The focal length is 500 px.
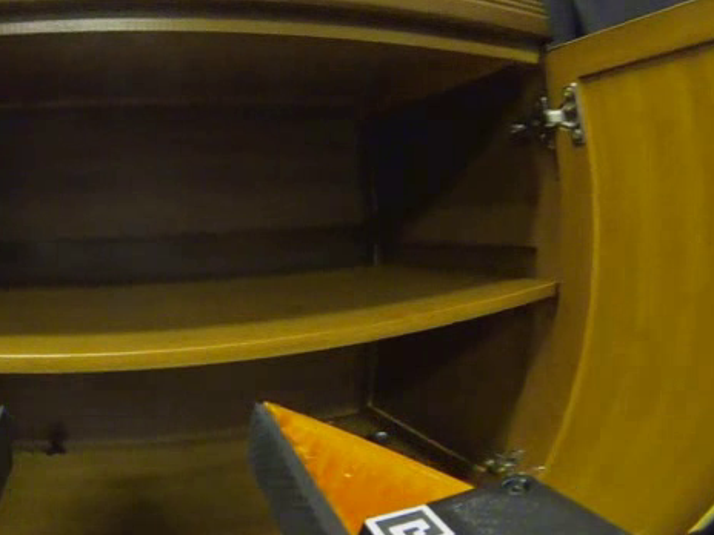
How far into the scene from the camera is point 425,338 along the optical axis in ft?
2.090

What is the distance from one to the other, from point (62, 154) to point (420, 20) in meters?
0.423

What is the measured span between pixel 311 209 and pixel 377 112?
0.166 meters

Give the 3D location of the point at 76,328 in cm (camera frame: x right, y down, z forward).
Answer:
(-17.8, 5.1, 28.3)

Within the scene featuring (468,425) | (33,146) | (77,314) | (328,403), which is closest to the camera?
(77,314)

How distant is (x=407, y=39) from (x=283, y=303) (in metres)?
0.246

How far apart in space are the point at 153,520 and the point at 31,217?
41.3cm

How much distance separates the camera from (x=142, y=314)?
0.338 meters

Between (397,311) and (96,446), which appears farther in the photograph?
(96,446)

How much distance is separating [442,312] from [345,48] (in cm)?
21.7

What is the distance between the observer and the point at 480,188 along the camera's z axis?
19.67 inches

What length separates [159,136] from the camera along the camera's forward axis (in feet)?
1.704

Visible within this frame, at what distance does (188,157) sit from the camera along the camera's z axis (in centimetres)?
54.0

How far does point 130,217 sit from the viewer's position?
51.6 cm

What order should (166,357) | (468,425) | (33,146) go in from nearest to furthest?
(166,357)
(33,146)
(468,425)

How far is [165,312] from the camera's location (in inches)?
13.76

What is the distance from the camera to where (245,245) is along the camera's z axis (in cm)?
58.8

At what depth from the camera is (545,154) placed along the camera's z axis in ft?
1.354

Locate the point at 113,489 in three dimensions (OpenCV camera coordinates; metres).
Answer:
(-0.237, 0.300, 0.462)

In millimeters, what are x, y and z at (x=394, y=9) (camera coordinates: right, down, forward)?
(42, -186, 291)

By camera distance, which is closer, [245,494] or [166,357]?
[166,357]

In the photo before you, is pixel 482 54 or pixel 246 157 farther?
pixel 246 157

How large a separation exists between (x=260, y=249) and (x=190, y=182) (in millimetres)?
129
